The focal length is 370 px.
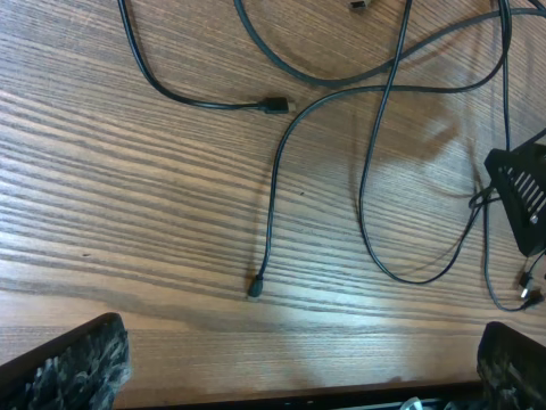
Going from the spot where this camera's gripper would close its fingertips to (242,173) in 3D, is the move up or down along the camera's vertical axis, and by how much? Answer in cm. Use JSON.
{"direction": "up", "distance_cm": 5.6}

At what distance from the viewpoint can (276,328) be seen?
33.6 cm

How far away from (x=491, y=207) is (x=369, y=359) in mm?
211

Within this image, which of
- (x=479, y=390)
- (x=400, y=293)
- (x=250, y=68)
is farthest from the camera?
(x=479, y=390)

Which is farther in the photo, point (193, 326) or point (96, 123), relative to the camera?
point (193, 326)

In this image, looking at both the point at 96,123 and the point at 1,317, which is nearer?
the point at 96,123

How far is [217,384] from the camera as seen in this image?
0.342 metres

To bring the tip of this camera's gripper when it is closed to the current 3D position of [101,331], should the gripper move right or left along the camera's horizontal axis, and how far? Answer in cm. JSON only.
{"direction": "left", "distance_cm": 4.7}

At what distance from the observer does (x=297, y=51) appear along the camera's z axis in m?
0.238

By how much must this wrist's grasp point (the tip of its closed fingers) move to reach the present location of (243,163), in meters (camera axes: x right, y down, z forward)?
(-0.028, -0.063, 0.164)

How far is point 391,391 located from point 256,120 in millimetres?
382

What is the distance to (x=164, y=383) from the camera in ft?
1.052

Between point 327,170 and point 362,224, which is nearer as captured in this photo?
point 327,170

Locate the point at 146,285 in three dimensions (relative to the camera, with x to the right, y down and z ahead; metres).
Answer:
(-0.091, 0.058, 0.275)

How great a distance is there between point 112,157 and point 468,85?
0.273 meters

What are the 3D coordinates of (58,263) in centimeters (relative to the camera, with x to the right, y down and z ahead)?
(-13.6, 3.8, 24.9)

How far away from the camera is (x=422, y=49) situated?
0.264 meters

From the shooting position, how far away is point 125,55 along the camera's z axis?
0.691ft

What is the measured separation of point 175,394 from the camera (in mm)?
330

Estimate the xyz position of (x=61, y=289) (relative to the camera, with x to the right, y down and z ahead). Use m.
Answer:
(-0.139, 0.056, 0.257)

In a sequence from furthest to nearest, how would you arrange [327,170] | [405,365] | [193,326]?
[405,365], [193,326], [327,170]

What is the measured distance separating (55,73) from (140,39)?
4.7cm

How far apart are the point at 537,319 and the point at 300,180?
459 millimetres

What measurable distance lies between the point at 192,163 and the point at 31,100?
9.0 centimetres

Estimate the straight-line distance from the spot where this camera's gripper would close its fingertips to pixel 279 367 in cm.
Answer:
29.2

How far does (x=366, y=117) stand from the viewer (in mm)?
274

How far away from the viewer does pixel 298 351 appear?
1.174 feet
